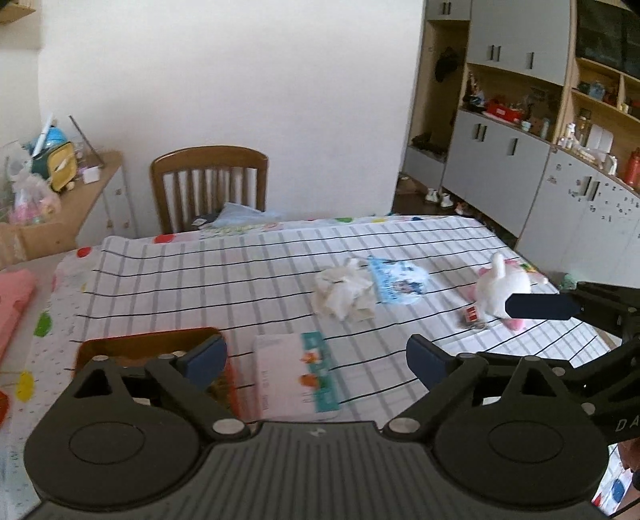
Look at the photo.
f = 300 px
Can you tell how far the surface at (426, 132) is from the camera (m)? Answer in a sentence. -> Along the camera's viewing axis, the surface at (426, 132) is 2.850 meters out.
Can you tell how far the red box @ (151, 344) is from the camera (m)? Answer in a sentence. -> Along the camera's viewing axis, the red box @ (151, 344) is 0.291 meters out.
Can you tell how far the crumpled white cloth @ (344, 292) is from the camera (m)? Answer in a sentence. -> Along the camera's viewing axis, the crumpled white cloth @ (344, 292) is 0.434 meters out.
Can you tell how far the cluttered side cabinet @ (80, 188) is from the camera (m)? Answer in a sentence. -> Along the camera's viewing axis, the cluttered side cabinet @ (80, 188) is 0.671 meters out.
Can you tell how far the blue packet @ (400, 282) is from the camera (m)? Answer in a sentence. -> Along the camera's viewing axis, the blue packet @ (400, 282) is 0.481 meters out.
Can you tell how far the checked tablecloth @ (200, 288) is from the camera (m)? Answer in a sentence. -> Along the camera's viewing axis, the checked tablecloth @ (200, 288) is 0.436 meters out.
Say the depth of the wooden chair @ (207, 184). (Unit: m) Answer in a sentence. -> By my estimate, the wooden chair @ (207, 184) is 1.089 meters from the camera.
